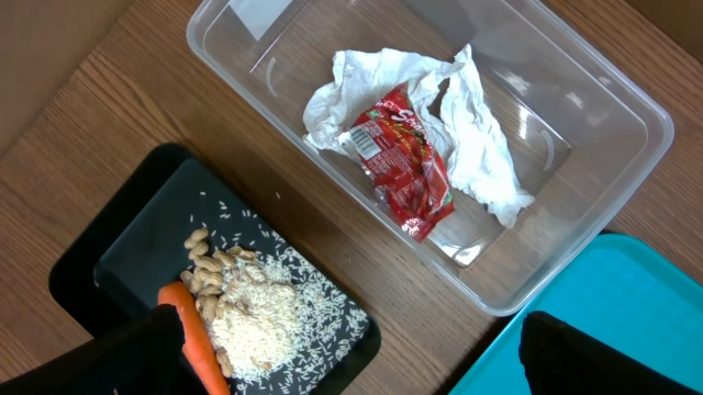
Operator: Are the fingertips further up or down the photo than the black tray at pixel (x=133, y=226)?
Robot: down
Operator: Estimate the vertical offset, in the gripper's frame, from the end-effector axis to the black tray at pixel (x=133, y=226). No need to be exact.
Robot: down by 111 millimeters
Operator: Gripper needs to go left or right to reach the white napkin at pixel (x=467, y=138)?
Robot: right
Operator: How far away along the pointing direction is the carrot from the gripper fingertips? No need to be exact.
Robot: 186 millimeters
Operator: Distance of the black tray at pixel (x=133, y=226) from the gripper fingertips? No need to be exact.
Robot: 342 millimeters
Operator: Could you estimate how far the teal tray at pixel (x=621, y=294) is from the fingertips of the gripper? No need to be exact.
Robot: 352 millimeters
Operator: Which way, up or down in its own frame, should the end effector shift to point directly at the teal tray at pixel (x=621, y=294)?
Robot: down
